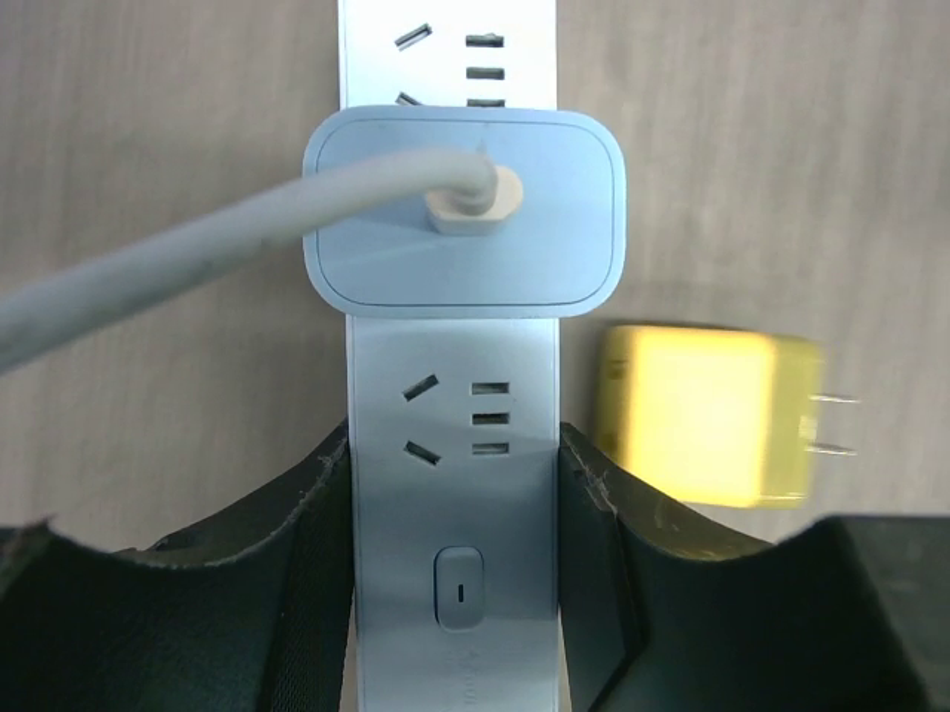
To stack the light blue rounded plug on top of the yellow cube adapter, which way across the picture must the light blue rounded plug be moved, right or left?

Right

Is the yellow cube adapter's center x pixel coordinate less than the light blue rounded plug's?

No

